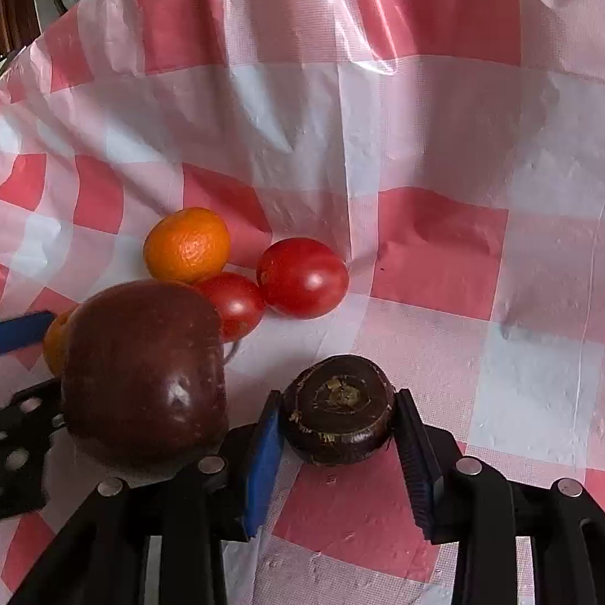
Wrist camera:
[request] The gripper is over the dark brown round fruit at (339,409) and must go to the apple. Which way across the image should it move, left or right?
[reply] left
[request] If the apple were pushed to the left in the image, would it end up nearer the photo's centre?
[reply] no
